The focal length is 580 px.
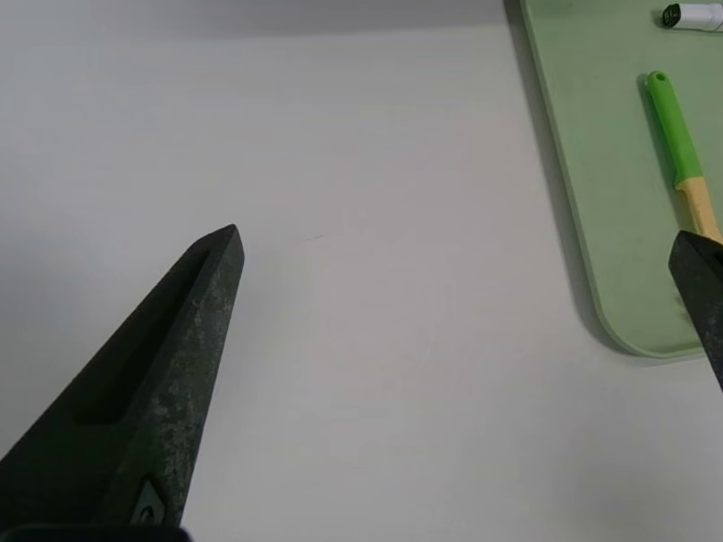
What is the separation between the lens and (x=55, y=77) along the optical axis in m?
0.332

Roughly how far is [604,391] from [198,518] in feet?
0.702

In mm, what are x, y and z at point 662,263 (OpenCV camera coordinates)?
(176, -4, 321)

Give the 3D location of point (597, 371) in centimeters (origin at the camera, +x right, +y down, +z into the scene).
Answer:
(12.9, 5.5, 30.4)

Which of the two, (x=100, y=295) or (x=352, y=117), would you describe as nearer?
(x=100, y=295)

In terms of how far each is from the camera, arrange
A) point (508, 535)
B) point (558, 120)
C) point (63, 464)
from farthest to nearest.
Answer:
point (558, 120) → point (508, 535) → point (63, 464)

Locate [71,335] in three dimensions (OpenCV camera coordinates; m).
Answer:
(-0.141, 0.031, 0.295)

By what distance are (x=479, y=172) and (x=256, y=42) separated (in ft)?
0.501

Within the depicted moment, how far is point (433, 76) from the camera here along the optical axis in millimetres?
348

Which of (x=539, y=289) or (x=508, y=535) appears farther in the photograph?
(x=539, y=289)

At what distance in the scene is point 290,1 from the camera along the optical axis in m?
0.356

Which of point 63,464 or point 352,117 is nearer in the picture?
point 63,464

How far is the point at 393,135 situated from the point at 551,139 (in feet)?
0.320

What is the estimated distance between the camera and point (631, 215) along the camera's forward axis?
32.8cm

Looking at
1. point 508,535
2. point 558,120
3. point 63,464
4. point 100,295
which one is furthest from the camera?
point 558,120

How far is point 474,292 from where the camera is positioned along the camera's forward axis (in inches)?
12.29

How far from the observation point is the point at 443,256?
1.039ft

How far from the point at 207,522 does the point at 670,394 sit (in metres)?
0.248

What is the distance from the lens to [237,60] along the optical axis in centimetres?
34.2

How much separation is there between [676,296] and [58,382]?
329 millimetres

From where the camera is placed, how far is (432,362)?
0.300 m

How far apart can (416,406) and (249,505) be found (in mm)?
92

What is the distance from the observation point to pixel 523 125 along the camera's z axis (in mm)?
343
